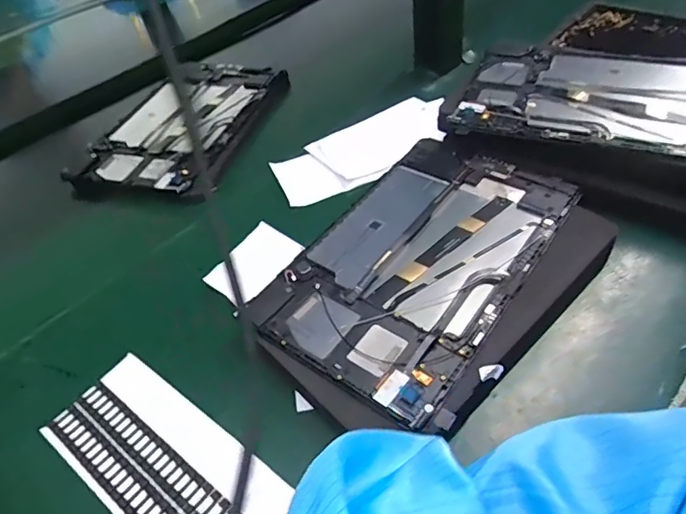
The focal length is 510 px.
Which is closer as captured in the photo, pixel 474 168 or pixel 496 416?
pixel 496 416

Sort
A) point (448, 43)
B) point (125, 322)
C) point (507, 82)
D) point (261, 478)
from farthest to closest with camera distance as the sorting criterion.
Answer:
point (448, 43)
point (507, 82)
point (125, 322)
point (261, 478)

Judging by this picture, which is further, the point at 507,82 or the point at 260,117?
the point at 260,117

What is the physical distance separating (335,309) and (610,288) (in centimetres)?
20.0

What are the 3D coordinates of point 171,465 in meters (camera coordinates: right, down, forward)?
(-0.102, 0.125, 0.314)

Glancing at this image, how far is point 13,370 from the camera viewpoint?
382 millimetres

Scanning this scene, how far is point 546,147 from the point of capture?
0.41 meters

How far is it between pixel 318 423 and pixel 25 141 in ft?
1.80

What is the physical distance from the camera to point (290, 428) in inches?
12.67

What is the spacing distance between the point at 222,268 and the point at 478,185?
21.8 cm

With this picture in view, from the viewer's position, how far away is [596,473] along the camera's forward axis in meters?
0.19

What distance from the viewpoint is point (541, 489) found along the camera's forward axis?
18.5 cm

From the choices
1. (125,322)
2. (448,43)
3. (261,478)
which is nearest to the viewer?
(261,478)

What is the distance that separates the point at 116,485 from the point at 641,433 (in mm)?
285

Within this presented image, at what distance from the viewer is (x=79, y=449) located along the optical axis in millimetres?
331

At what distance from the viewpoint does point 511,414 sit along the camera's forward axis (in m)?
0.32

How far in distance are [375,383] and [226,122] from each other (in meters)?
0.37

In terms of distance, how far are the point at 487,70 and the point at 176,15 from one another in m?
0.80

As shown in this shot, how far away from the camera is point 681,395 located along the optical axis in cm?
30.3

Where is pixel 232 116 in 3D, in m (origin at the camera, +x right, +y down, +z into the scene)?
(-0.122, -0.156, 0.572)

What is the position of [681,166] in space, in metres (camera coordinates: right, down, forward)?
(0.256, -0.069, 0.373)

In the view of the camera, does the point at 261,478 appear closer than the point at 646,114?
Yes

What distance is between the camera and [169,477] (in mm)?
309
